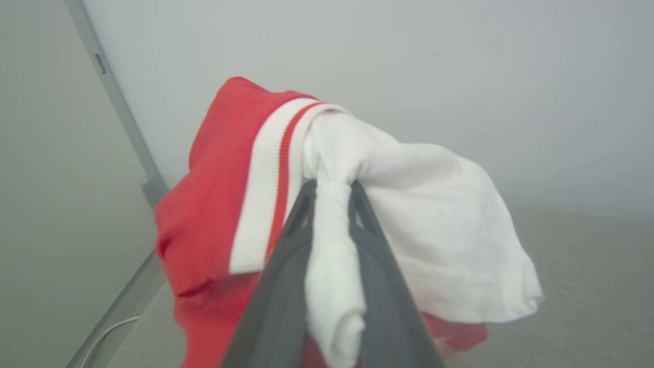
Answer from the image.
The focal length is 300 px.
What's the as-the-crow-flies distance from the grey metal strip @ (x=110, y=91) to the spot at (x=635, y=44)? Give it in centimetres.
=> 86.5
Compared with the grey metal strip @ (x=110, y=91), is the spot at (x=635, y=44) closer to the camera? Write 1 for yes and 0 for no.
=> 1
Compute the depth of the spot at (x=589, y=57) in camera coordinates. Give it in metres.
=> 0.379
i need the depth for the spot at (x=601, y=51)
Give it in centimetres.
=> 37.0
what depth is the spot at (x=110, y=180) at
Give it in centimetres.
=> 62.8
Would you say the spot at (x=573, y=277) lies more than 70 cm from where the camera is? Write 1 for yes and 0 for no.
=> 0
